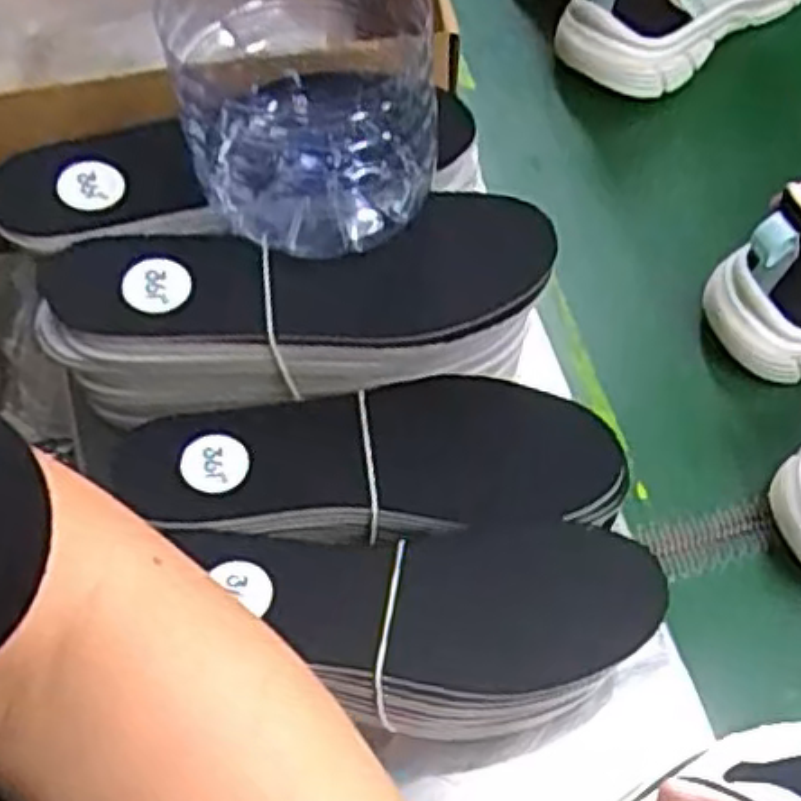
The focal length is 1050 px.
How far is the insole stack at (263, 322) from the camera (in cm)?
45.3
